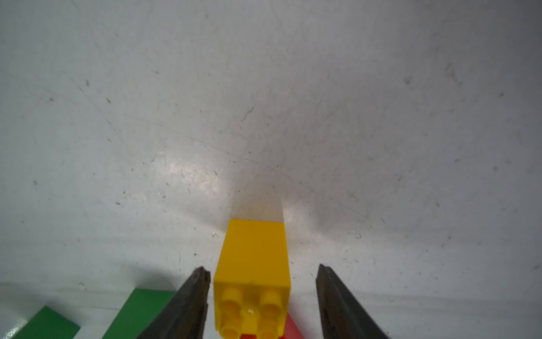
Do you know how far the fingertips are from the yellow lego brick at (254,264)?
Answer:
About 1.5 centimetres.
